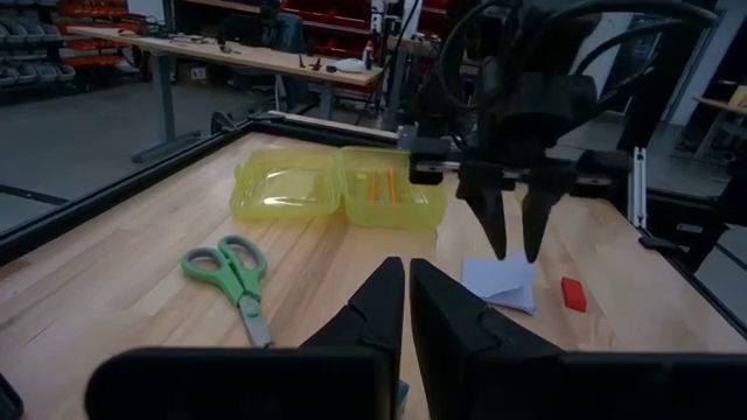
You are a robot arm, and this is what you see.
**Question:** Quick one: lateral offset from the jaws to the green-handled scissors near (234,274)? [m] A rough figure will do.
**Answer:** Left: 0.15 metres

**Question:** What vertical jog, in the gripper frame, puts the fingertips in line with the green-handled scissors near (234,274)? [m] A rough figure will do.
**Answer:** Down: 0.13 metres

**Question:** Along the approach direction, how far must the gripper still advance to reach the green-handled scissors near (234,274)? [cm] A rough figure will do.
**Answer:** Roughly 24 centimetres

